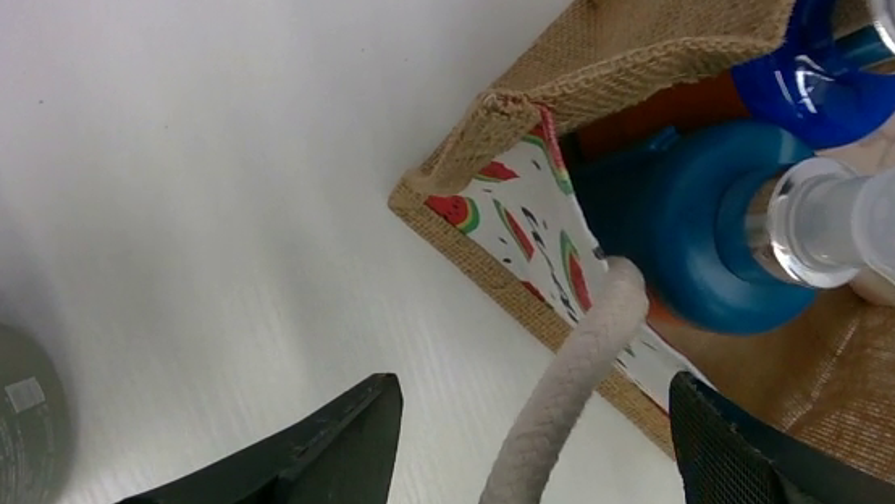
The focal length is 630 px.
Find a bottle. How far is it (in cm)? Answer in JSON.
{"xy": [737, 222], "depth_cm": 14.0}
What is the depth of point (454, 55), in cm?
26.9
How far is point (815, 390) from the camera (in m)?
0.31
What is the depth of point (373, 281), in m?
0.27
